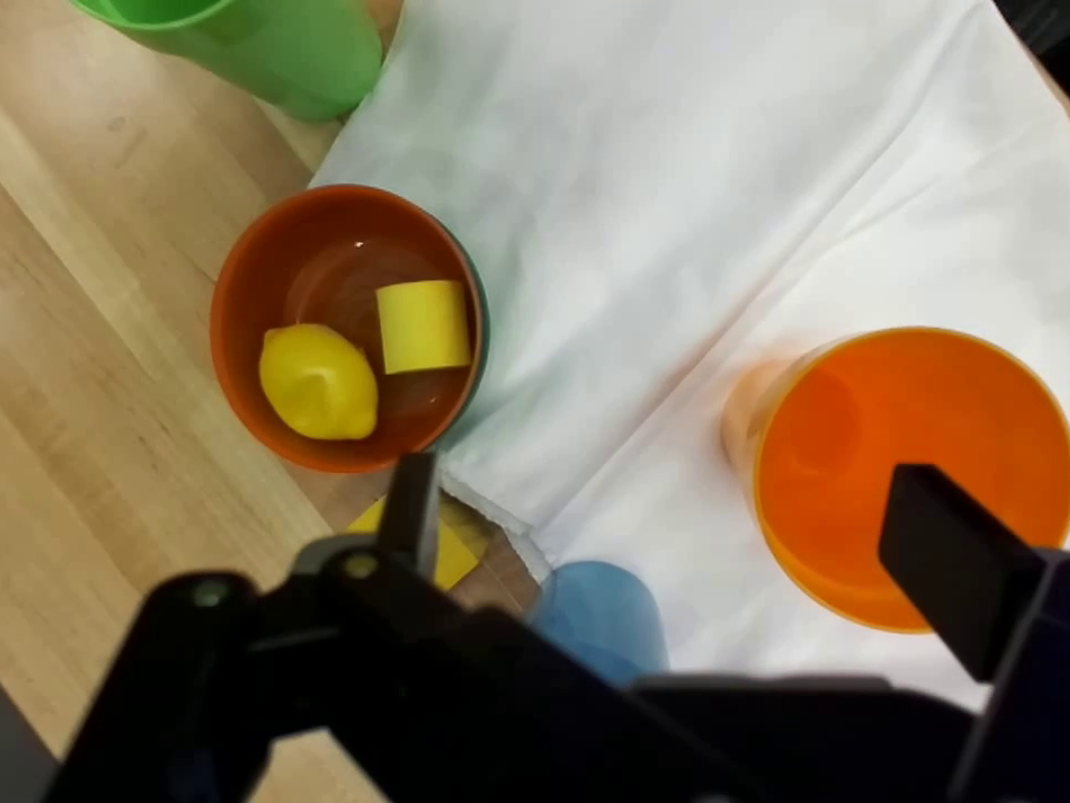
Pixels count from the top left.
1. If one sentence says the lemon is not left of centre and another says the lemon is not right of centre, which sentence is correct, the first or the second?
The second
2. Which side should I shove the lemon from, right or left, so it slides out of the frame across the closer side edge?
Right
